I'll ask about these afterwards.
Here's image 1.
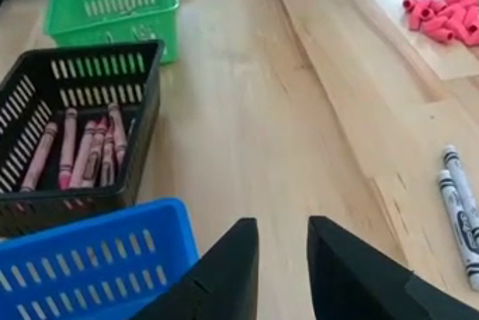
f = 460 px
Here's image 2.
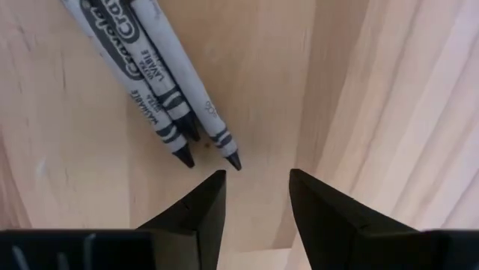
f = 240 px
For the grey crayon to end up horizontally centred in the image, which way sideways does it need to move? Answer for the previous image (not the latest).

left

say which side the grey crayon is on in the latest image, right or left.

left

